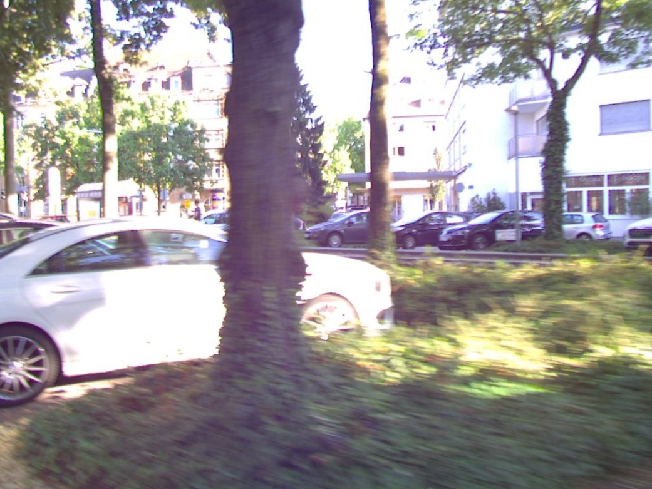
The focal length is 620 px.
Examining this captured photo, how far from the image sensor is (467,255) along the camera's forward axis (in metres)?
8.33

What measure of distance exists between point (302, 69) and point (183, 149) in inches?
2457

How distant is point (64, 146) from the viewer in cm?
6416

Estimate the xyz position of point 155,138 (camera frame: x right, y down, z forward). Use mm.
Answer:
(-16587, -9988, 59984)

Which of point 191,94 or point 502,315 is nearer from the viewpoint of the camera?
point 502,315

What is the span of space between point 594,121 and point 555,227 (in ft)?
50.8

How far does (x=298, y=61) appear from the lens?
3.50 m

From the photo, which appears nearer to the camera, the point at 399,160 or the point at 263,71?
the point at 263,71

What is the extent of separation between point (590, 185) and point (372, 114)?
1758 inches

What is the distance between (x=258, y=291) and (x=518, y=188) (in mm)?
13895

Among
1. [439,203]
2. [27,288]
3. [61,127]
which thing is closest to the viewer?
[27,288]

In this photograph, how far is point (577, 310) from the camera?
4.94 m

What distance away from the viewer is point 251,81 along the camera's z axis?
341 cm

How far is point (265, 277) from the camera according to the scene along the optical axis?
558 centimetres

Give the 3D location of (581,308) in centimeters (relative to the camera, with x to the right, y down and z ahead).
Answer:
(208, 51, 519)

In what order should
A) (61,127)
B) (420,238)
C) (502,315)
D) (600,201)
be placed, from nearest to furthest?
(502,315) < (420,238) < (600,201) < (61,127)

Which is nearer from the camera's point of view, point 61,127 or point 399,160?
point 61,127

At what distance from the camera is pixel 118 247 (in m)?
5.30

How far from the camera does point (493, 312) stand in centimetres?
661

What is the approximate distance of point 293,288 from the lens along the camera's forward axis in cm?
567

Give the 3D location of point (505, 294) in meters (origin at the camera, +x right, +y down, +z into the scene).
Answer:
(1.90, 0.52, 6.74)

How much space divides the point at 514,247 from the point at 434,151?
52448 mm

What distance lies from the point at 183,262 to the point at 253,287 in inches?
25.9
